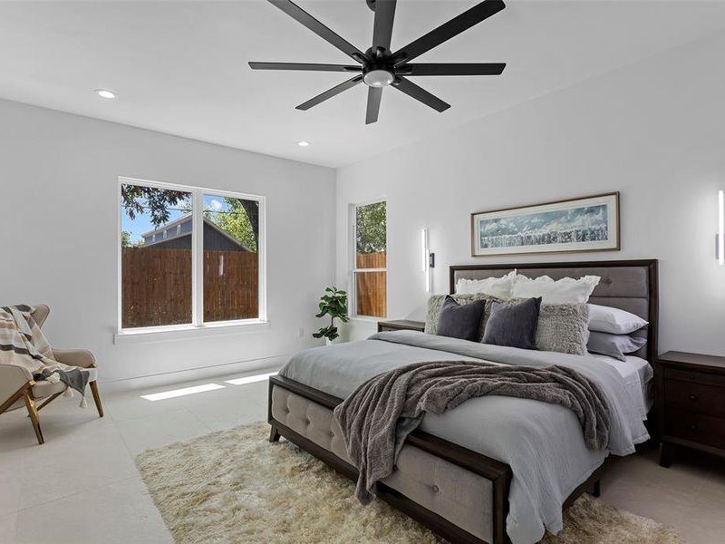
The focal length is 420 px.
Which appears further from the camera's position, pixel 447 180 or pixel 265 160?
pixel 265 160

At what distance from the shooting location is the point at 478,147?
14.0ft

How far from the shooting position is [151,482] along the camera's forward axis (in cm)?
244

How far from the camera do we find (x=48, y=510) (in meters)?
2.18

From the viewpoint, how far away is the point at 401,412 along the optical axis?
6.47 ft

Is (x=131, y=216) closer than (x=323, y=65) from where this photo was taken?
No

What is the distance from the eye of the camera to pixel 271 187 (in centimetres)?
555

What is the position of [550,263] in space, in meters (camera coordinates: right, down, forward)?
(1.65, -0.08, 3.63)

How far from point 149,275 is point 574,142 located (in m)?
4.50

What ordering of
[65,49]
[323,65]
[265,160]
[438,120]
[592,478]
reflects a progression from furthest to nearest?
[265,160] > [438,120] > [65,49] > [323,65] > [592,478]

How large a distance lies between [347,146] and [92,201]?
2.82 m

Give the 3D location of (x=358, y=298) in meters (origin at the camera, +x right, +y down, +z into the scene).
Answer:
(-0.05, 0.39, 6.01)

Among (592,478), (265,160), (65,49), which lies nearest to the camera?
(592,478)

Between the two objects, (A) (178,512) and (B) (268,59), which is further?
(B) (268,59)

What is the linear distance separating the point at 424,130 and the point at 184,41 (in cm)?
259

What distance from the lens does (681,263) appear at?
9.63 feet

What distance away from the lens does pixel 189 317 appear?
499 cm

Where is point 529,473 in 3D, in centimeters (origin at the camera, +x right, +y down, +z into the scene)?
(64, 77, 157)

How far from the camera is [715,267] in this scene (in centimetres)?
279

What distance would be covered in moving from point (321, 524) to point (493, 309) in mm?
1874

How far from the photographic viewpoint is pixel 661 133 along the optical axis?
3.03m

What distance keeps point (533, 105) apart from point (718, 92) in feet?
4.42

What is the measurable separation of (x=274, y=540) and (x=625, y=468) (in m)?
2.18
